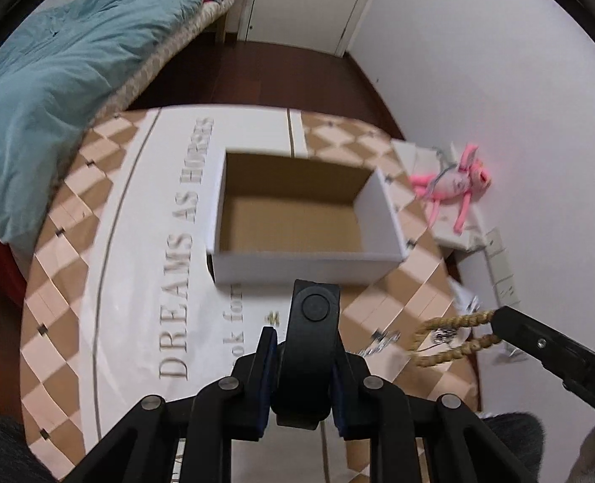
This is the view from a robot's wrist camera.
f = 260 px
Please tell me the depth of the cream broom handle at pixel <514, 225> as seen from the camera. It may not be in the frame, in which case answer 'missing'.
missing
Compute the norm of the vector from the spot at <236, 157> to the spot at <402, 246>.
Approximately 0.191 m.
For this image, is the camera closer to the spot at <496, 218> or not, when compared with the spot at <186, 156>? Reply YES or NO.
NO.
how far is the table at pixel <136, 275> from the spot at <233, 346> in real life
It may not be in the frame, in which case answer 'missing'.
Approximately 0.126 m.
hey which is further back, the spot at <250, 270> or the box at pixel <304, 216>
It may not be in the frame, in which case answer 'missing'.
The box at pixel <304, 216>.
